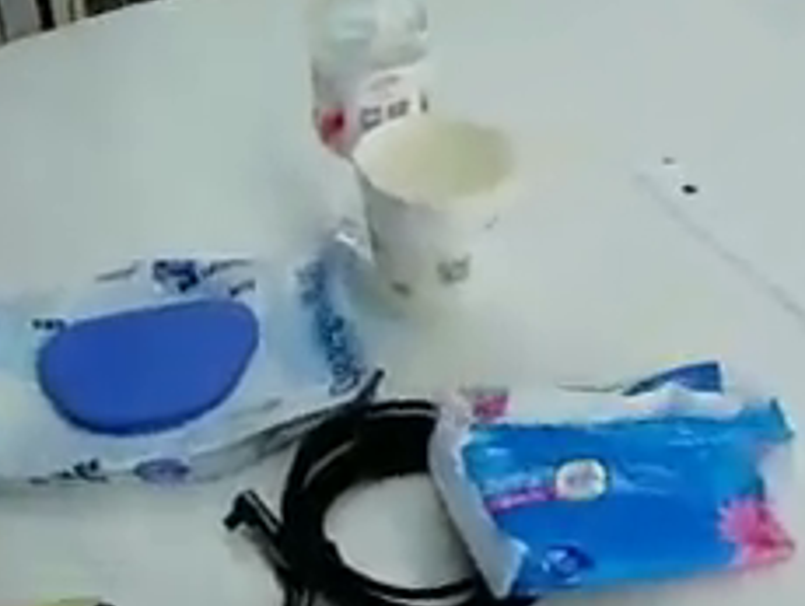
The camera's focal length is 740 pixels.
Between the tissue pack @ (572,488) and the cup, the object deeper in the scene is the cup.
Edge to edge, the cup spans 6.7 cm.
